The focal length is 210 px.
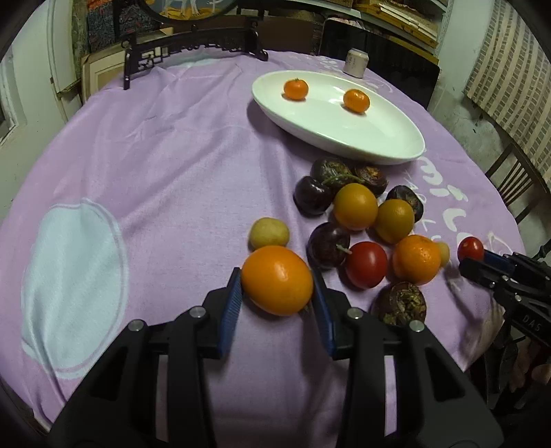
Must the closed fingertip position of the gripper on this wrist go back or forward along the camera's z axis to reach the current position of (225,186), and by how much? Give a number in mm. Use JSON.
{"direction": "forward", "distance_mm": 39}

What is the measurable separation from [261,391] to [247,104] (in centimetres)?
31.3

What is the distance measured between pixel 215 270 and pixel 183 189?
7.4 centimetres

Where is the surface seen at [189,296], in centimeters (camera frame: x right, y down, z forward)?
(-5.3, 4.8, 11.6)

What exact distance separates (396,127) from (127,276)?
1.267 feet

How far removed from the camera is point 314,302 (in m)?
0.103

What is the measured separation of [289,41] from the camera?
2.943 feet

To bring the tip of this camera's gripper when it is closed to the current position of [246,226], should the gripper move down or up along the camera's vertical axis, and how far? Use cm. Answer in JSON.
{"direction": "up", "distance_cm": 3.0}

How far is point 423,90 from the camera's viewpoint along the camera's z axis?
3.494 feet

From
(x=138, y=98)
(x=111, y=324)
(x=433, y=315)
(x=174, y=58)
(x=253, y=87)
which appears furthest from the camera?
(x=174, y=58)

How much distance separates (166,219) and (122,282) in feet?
0.188

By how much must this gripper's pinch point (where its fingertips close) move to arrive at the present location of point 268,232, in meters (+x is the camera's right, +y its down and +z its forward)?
(-0.004, -0.027, 0.000)

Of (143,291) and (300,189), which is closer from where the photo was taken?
(143,291)

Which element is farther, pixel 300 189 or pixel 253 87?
pixel 253 87

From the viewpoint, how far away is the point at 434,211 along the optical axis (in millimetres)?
198

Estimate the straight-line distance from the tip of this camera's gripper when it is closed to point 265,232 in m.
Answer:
0.027

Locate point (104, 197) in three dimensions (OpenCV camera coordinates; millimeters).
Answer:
(-152, -19, 143)

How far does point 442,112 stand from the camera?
1116 mm

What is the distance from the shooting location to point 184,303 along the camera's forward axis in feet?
0.370

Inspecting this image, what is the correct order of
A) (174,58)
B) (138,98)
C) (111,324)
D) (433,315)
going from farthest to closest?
(174,58) > (138,98) > (433,315) > (111,324)

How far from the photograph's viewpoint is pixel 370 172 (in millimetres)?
184

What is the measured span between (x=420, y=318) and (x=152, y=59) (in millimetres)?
662

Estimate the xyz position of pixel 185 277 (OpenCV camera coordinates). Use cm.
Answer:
(-5.7, 3.7, 12.2)

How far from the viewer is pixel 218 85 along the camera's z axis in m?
0.298

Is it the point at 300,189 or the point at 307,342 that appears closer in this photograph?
the point at 307,342

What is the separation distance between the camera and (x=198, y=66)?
396 millimetres

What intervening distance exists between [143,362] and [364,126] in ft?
1.114
